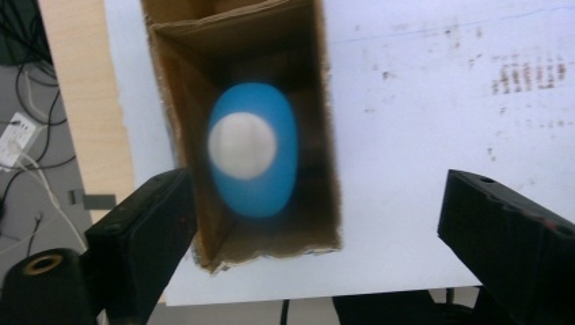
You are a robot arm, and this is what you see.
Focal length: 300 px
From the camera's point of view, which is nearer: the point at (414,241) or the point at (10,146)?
the point at (414,241)
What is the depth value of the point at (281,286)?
39.0 centimeters
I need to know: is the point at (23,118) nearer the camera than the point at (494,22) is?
nope
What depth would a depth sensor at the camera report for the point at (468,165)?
34.4 centimeters
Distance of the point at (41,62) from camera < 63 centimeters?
nope
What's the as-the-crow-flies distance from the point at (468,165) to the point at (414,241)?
11.2 centimeters
